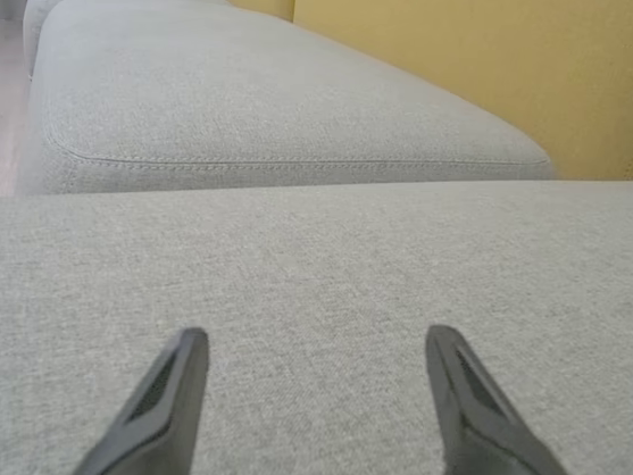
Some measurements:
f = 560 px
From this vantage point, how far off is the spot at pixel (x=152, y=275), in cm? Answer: 19.8 cm
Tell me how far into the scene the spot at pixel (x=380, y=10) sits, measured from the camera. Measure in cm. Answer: 111.2 cm
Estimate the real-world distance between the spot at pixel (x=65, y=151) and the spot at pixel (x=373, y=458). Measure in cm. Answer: 42.4 cm
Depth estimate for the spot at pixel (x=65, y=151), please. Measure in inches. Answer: 18.4 in
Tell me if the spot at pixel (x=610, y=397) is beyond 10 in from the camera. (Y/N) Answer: N
